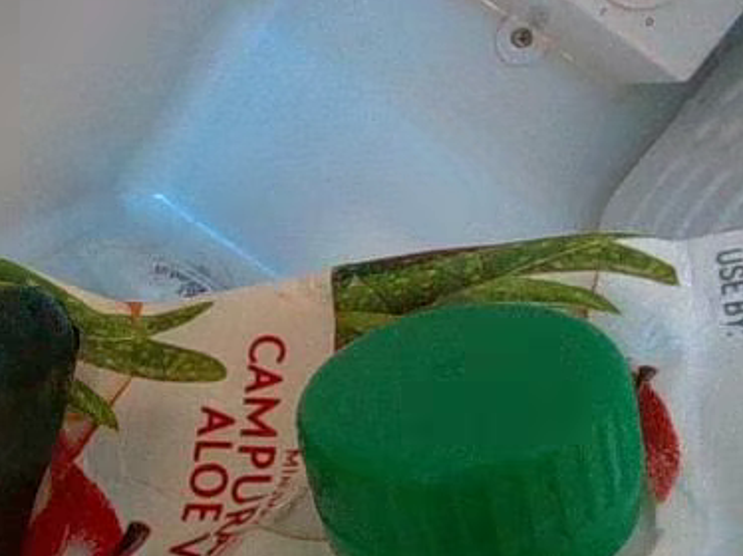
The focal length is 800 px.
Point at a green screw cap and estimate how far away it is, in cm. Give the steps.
Pixel: (475, 453)
Opposite edges: (311, 482), (639, 430)
Size in the image = √((639 - 311)² + (482 - 430)²) = 332 px
True size ≈ 2.8 cm
Distance from the camera = focal length · true size / size in the image = 800 · 2.8 / 332 = 6.7 cm
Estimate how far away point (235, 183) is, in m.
0.306
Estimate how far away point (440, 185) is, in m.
0.301
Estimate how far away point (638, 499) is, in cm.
6.6
